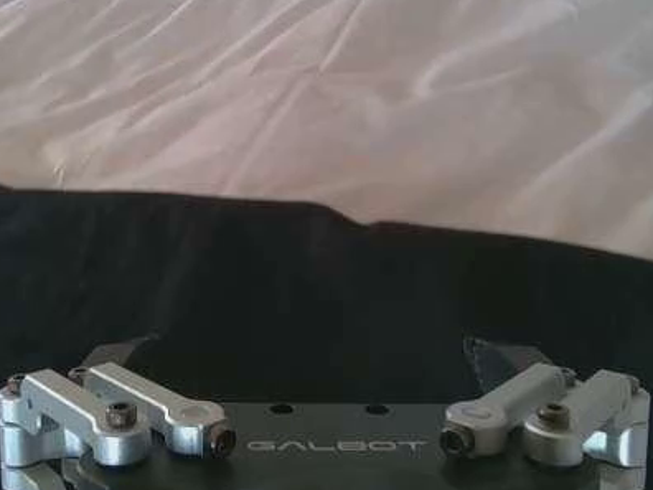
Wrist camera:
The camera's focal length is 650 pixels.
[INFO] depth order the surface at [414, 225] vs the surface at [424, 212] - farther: surface at [424, 212]
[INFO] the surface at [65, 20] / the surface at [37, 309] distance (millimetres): 474
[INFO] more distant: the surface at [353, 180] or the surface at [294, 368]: surface at [353, 180]
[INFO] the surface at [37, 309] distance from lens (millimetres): 299
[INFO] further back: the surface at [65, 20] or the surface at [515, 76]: surface at [65, 20]
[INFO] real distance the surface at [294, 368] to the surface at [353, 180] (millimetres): 136
